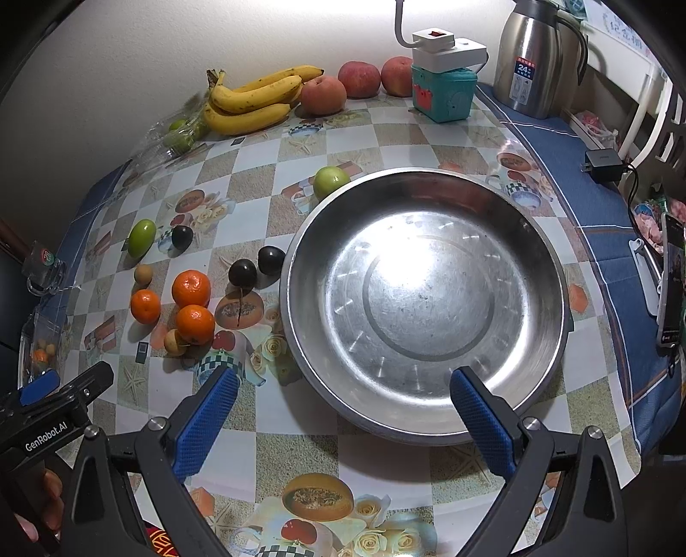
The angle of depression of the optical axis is 62 degrees.
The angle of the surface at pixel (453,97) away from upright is 2 degrees.
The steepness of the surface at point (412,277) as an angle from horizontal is 1 degree.
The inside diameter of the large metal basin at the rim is 9 inches.
